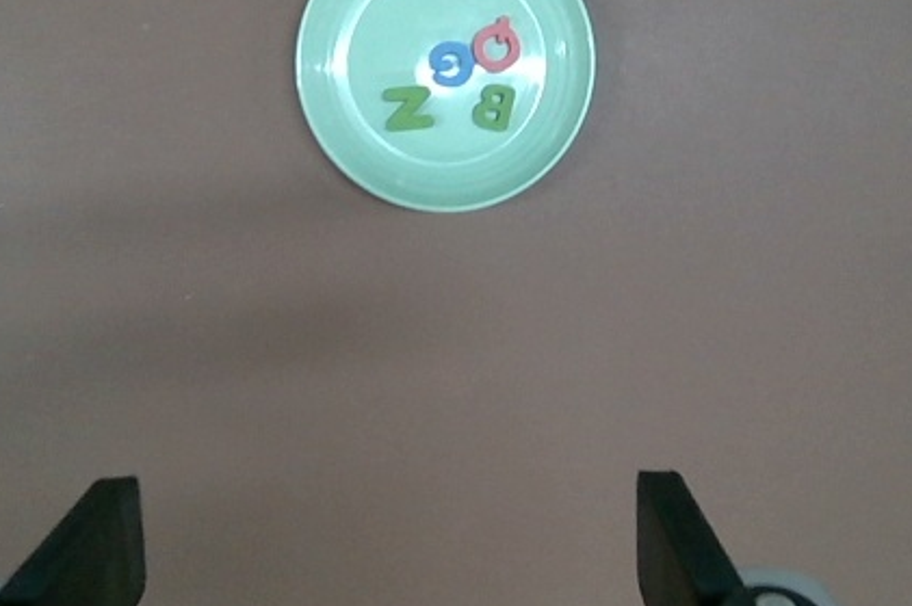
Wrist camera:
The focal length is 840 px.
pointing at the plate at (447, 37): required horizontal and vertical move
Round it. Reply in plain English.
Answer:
About 2 centimeters to the right and 11 centimeters up.
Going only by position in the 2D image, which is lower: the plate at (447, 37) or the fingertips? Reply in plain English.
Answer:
In the 2D image, the fingertips appear lower than the plate at (447, 37).
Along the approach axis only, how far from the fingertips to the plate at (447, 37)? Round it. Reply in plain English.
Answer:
Close to 42 centimeters.
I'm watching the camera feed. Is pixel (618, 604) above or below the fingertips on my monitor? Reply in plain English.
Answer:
Pixel (618, 604) appears below the fingertips in the photo.
